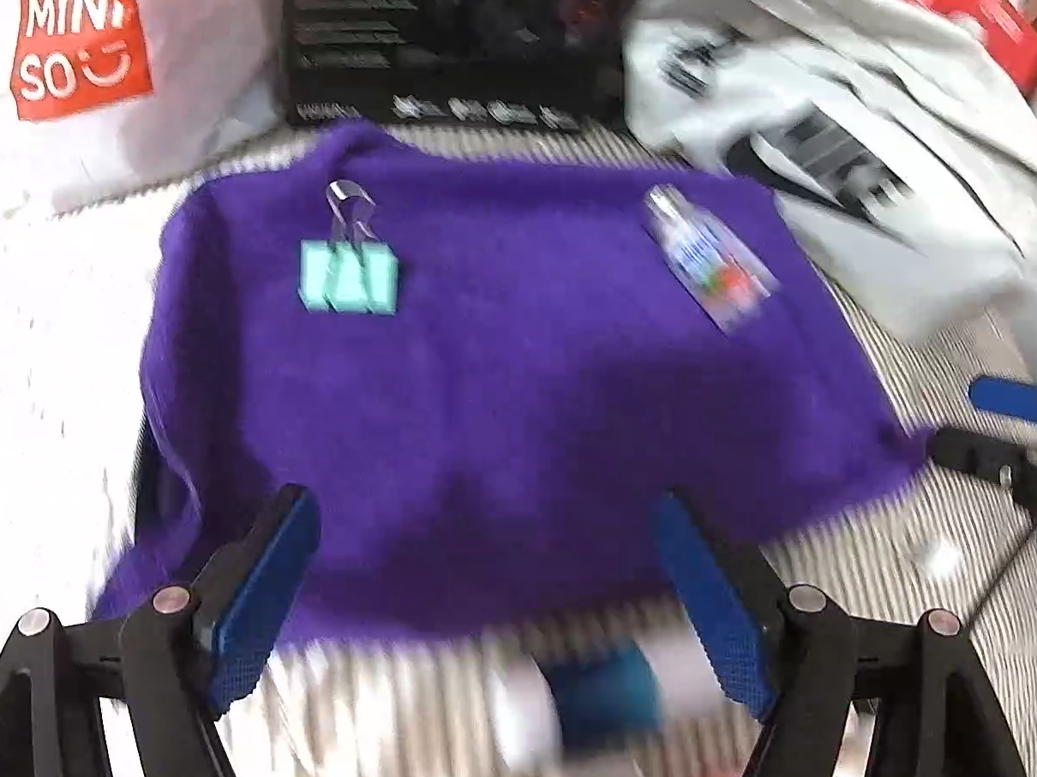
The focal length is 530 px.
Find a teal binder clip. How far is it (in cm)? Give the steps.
Pixel: (350, 271)
Edges: (346, 311), (354, 182)
Span in the image = sqrt((354 - 346)^2 + (311 - 182)^2) = 129 px
Real span: about 5.9 cm
Depth = focal length * real span / span in the image = 530 * 5.9 / 129 = 24.2 cm
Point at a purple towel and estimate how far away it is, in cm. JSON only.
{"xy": [488, 440], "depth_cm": 21.0}
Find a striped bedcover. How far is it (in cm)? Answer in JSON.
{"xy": [365, 757], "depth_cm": 13.8}
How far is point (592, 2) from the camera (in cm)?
26.3
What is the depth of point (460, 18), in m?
0.266
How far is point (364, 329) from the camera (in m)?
0.230
